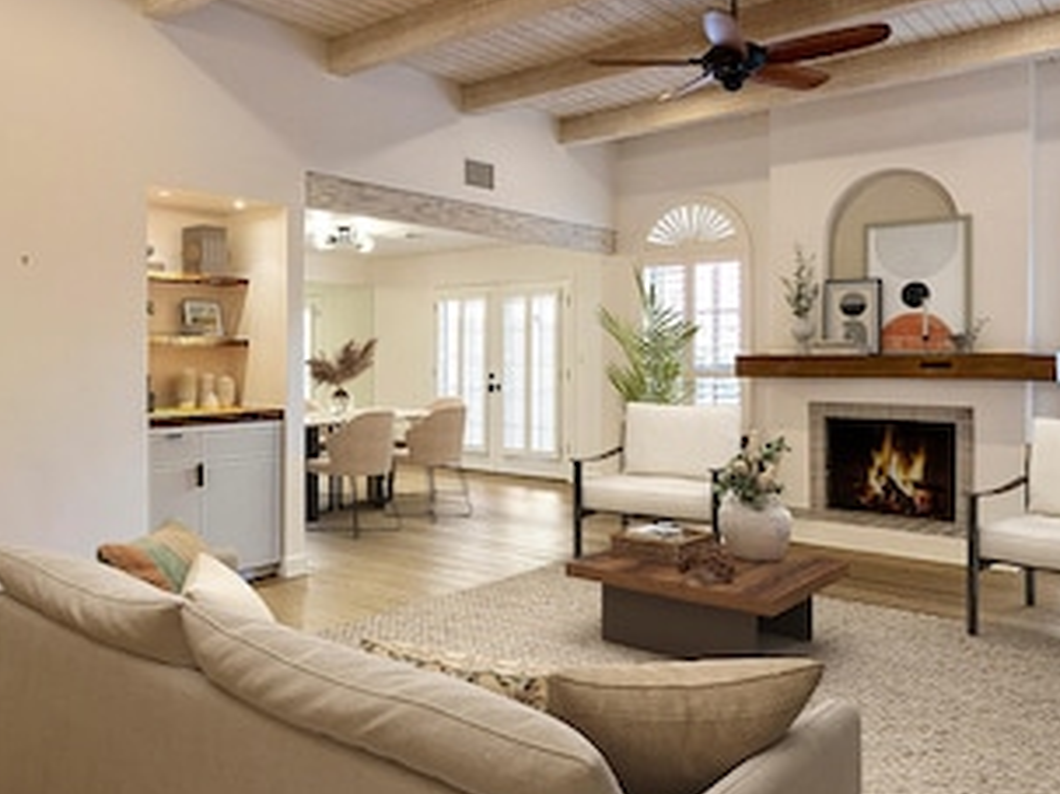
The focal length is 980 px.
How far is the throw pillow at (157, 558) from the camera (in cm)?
256.1
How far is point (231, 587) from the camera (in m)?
2.359
